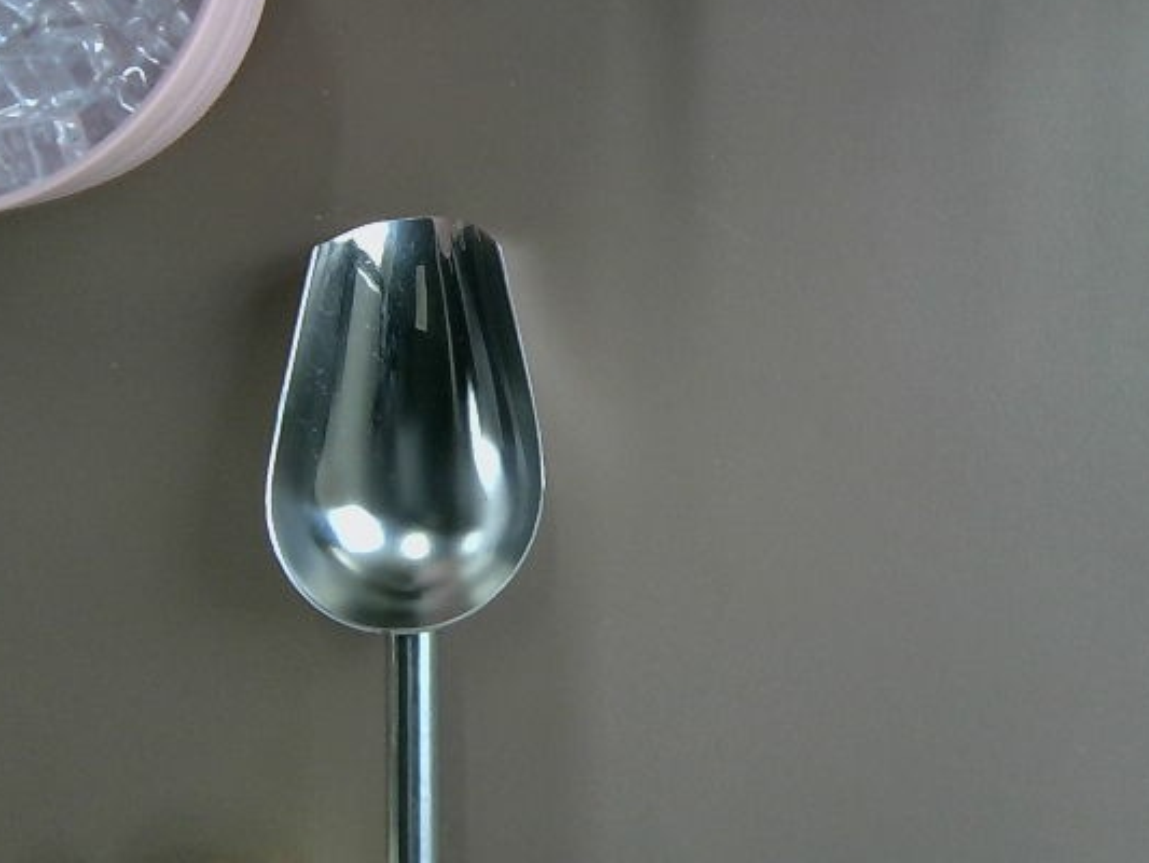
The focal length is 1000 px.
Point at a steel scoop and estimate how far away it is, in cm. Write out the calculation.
Location: (406, 469)
Edges: (272, 540), (531, 540)
Span in the image = 531 - 272 = 259 px
Actual span: about 9.1 cm
Depth = focal length * actual span / span in the image = 1000 * 9.1 / 259 = 35.1 cm
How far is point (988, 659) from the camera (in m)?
0.380
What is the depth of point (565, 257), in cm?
38.1
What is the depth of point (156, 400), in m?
0.391
